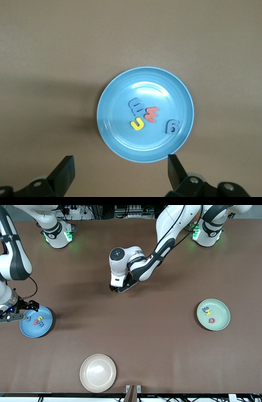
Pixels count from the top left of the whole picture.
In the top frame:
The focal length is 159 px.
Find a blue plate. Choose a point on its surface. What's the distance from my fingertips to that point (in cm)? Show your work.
Where the fingertips would meet: pixel (121, 156), depth ≈ 16.4 cm
Blue plate: pixel (118, 135), depth ≈ 33.4 cm
Ahead = object depth − fingertip depth = 33.4 − 16.4 = 17.0 cm
Right of the fingertips ≈ -1.6 cm
Down from the fingertips ≈ 1.6 cm
Distance = √(ahead² + right² + down²) = √(17.0² + (-1.6)² + 1.6²) = 17.1 cm
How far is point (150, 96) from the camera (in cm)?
33.3
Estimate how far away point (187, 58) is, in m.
0.334
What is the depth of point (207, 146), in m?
0.360
